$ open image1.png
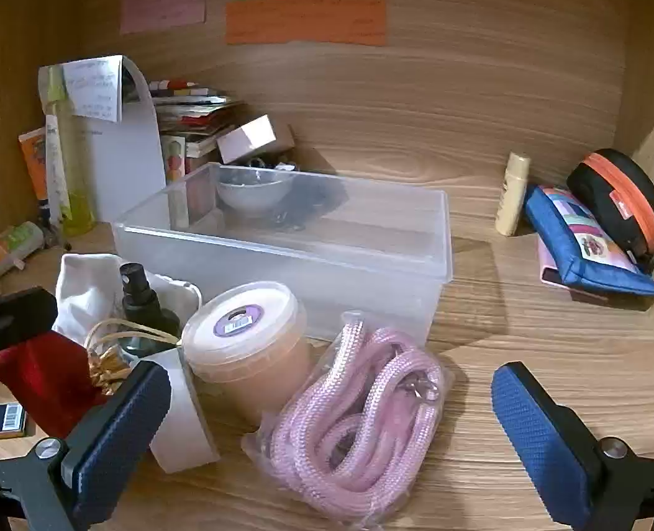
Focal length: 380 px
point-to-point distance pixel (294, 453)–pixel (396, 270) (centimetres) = 12.5
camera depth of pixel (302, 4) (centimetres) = 39.1
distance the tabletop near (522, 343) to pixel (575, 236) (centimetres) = 12.4
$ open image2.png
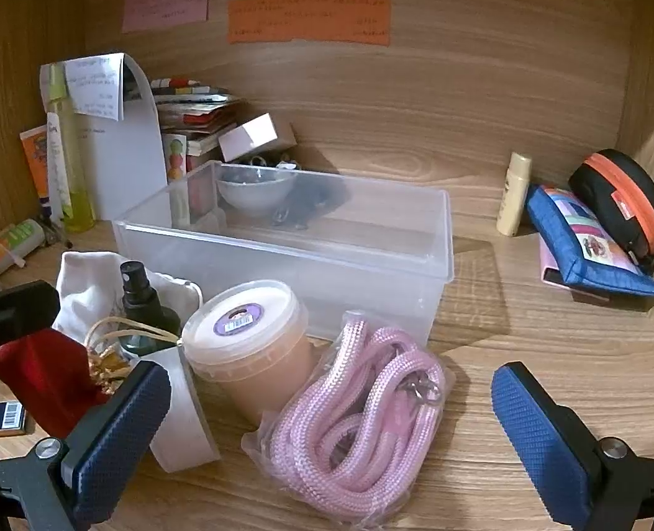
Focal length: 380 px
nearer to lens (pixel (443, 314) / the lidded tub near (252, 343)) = lidded tub near (252, 343)
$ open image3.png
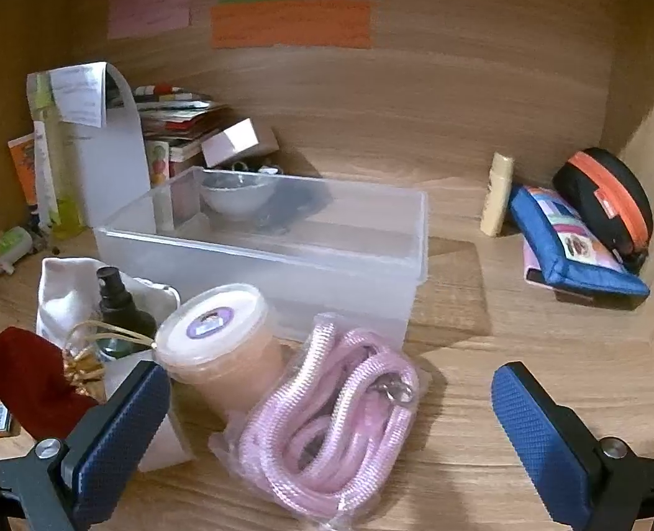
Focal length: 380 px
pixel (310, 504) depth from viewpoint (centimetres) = 14.9
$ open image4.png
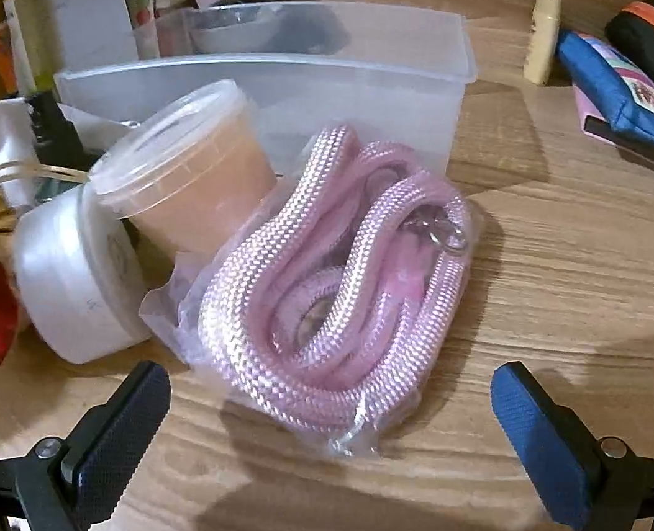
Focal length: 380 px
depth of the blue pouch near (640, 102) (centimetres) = 18.9
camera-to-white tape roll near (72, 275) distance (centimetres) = 10.0
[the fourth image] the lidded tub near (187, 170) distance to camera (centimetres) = 10.8
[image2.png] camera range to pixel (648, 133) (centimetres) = 30.3
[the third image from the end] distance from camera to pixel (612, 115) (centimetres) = 36.6
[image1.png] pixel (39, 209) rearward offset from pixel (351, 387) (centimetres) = 24.7
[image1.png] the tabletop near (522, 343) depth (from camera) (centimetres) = 28.0
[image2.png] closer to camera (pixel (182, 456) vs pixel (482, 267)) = pixel (182, 456)
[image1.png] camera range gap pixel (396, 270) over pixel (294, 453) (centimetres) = 7.7
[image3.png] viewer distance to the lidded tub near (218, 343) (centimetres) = 17.9
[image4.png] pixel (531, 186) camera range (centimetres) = 20.8
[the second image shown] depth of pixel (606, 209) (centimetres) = 31.0
